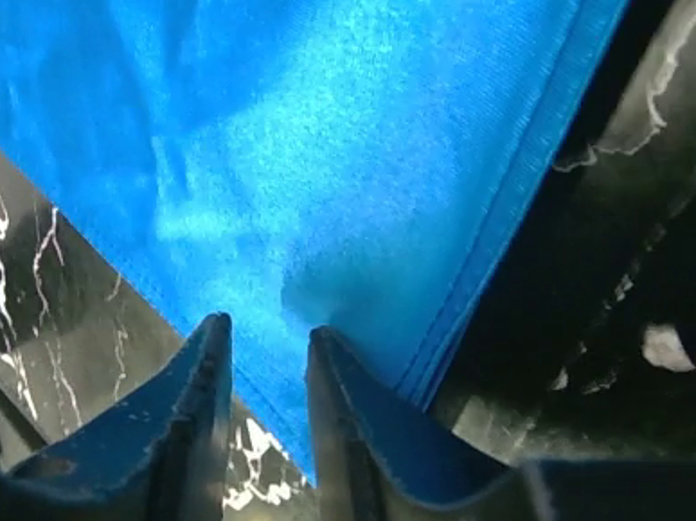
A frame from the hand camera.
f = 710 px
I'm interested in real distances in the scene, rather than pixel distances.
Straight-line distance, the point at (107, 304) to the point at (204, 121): ten centimetres.
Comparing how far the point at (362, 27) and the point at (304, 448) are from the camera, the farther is the point at (304, 448).
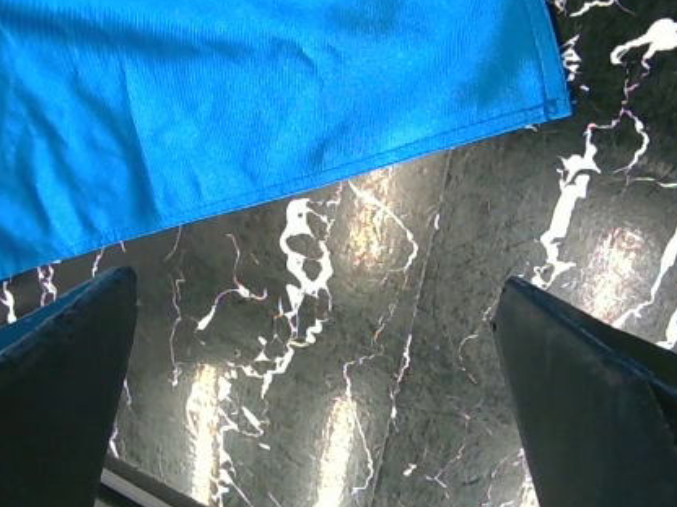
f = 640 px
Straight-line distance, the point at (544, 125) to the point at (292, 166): ten centimetres.
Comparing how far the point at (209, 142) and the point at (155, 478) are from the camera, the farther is the point at (155, 478).
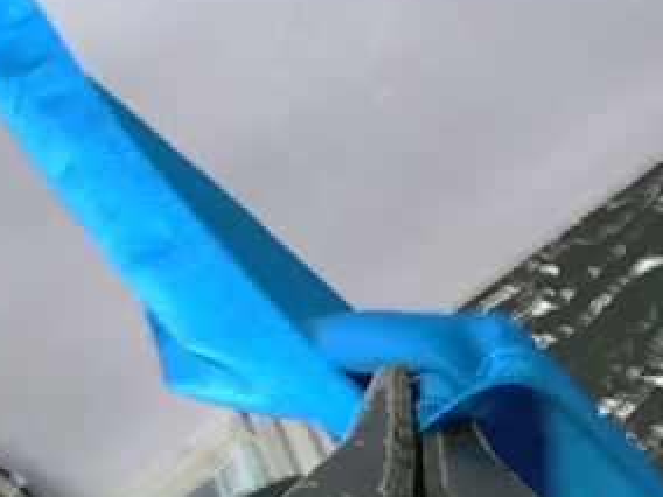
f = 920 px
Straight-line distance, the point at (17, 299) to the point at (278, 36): thirty-four centimetres.
